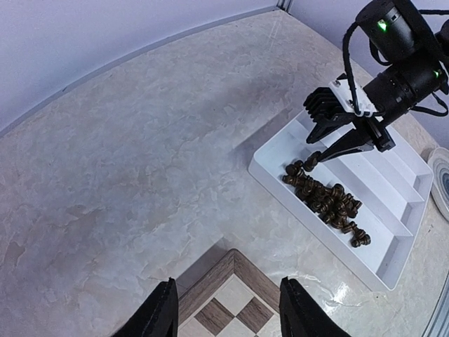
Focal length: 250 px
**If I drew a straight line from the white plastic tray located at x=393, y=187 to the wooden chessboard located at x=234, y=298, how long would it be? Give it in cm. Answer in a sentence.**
The estimated distance from the wooden chessboard located at x=234, y=298 to the white plastic tray located at x=393, y=187 is 32.9 centimetres.

